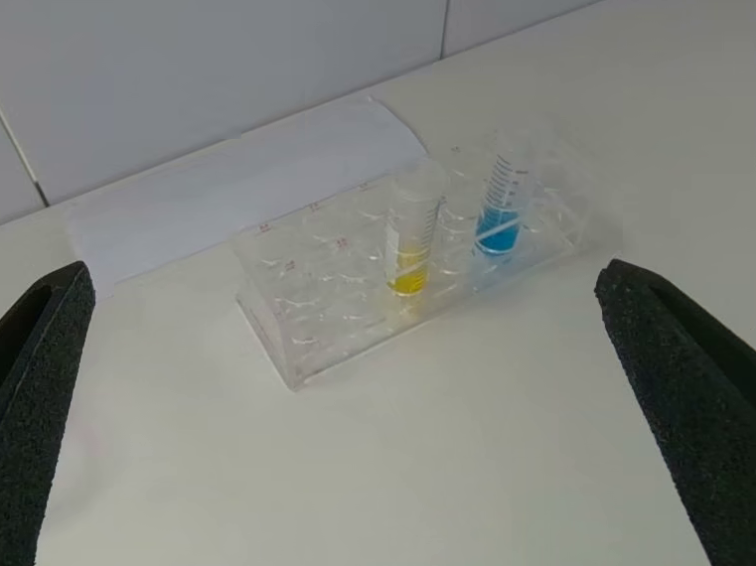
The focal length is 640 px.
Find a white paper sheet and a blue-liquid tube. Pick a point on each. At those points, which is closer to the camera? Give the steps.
White paper sheet: pixel (152, 219), depth ≈ 52.2 cm
Blue-liquid tube: pixel (510, 185), depth ≈ 39.0 cm
Comparison: 39.0 < 52.2
Closer to the camera: blue-liquid tube
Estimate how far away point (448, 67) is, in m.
0.63
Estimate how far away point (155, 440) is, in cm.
41.0
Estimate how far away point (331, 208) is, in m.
0.52
